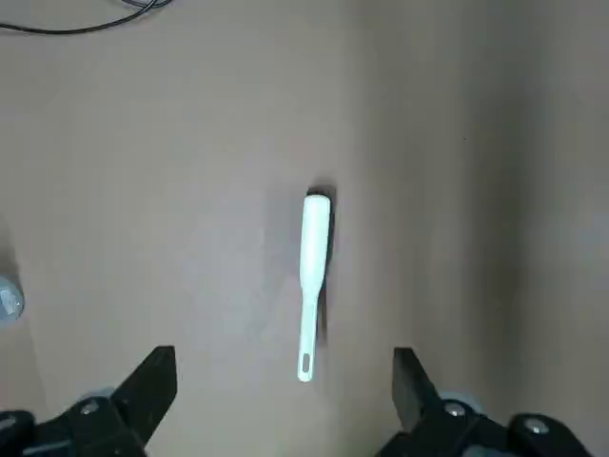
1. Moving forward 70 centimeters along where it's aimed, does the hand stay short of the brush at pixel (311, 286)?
Nope
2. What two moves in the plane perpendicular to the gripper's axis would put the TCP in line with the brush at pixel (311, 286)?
1.0 centimeters to the right; 7.9 centimeters down
